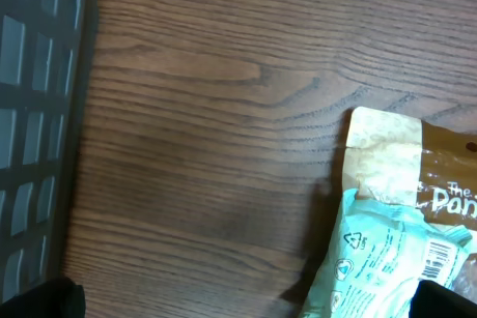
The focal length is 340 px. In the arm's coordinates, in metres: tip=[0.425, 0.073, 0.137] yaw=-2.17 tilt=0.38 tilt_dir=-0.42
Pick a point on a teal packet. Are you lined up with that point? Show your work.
Teal packet: pixel (389, 251)
Going straight down, the gripper lands at: (252, 208)
Gap right in the picture ≈ 0.076 m
Gap up in the picture ≈ -0.011 m
Picture right, in the arm's axes = (cos(yaw), sin(yaw)) = (cos(-2.17), sin(-2.17)) = (-0.564, -0.826)
Picture up, in the arm's axes = (-sin(yaw), cos(yaw)) = (0.826, -0.564)
Move = gap right × picture right + gap up × picture up = 0.076 × (-0.564, -0.826) + (-0.011) × (0.826, -0.564) = (-0.052, -0.057) m
Target = tip + move = (0.425, 0.073) + (-0.052, -0.057) = (0.373, 0.016) m
Distance to move = √((-0.052)² + (-0.057)²) = 0.077 m
Lined up (within 0.02 m)? 0.077 ≥ 0.02, so no
